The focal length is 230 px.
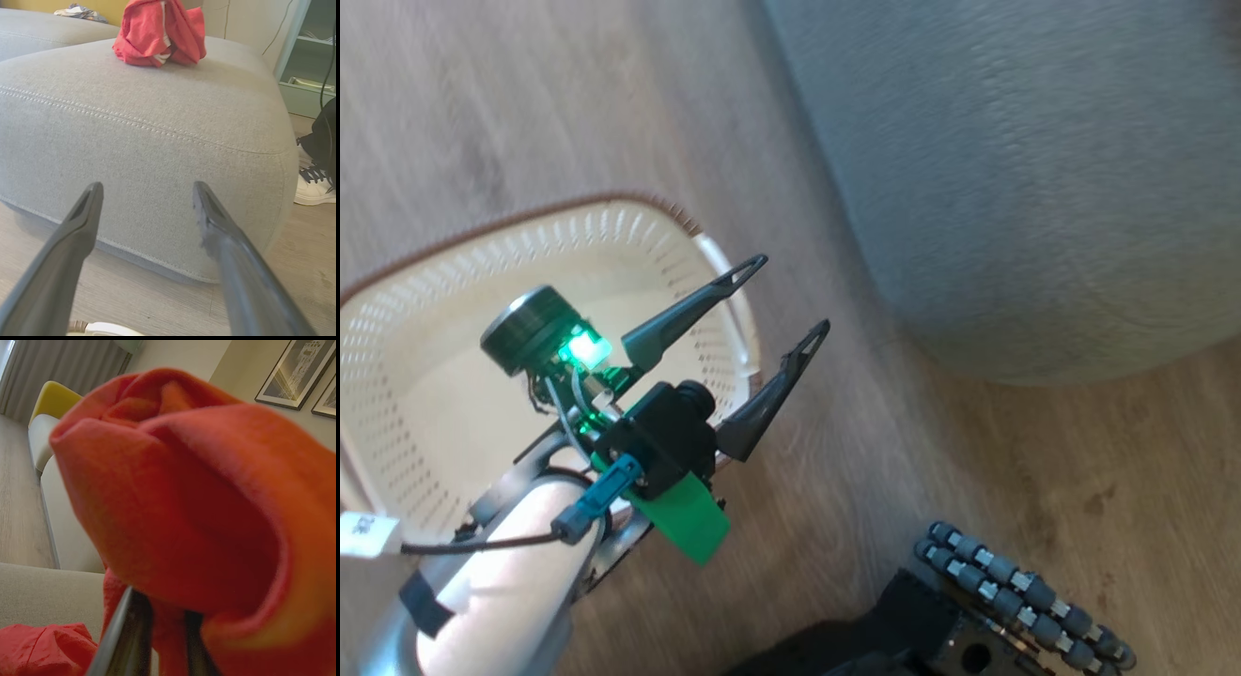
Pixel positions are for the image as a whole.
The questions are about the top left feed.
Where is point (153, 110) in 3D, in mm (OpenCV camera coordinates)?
(-19, -74, 293)

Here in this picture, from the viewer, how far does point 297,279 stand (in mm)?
530

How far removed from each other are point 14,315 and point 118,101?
0.28 meters

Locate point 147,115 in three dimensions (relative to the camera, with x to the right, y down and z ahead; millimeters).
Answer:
(-26, -67, 289)

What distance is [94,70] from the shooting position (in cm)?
35.0

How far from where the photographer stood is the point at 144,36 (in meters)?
0.34

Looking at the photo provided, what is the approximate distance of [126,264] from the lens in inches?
19.22

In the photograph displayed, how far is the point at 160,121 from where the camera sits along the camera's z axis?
11.23 inches

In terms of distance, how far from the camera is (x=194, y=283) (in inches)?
17.29

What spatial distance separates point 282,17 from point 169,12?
1.40 metres

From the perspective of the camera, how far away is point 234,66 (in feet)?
1.63

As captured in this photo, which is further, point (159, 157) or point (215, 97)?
point (215, 97)

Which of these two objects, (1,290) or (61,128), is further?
(1,290)

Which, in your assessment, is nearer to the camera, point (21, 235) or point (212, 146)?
point (212, 146)

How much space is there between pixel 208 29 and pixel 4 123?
150.6 cm

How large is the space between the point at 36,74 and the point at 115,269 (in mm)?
390

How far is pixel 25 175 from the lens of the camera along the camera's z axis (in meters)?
0.36

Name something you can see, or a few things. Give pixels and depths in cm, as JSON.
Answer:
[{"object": "clothing", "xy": [142, 34], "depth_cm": 34.1}, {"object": "seat", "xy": [137, 140], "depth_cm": 28.6}]
